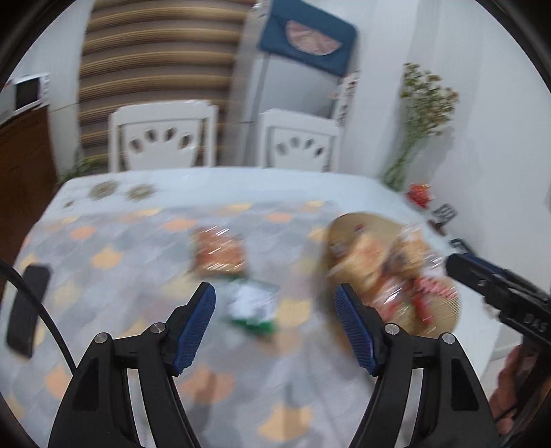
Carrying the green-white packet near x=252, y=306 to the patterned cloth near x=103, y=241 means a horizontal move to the left in the frame.
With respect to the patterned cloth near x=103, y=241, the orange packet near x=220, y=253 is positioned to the right in the frame.
